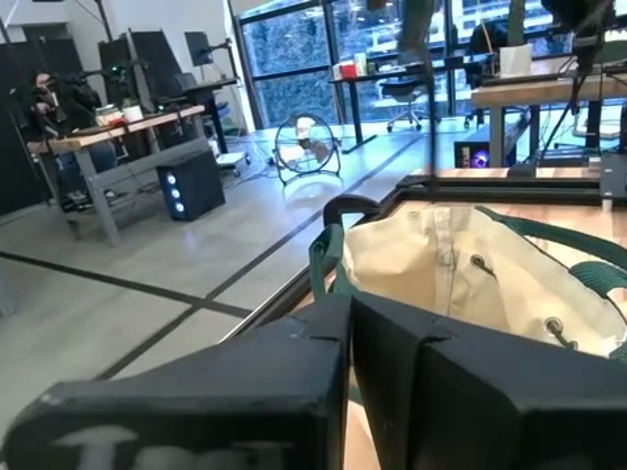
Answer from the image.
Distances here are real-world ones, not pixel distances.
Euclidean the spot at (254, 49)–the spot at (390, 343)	5.94 meters
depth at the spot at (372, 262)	0.34 meters
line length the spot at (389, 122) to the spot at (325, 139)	0.83 meters
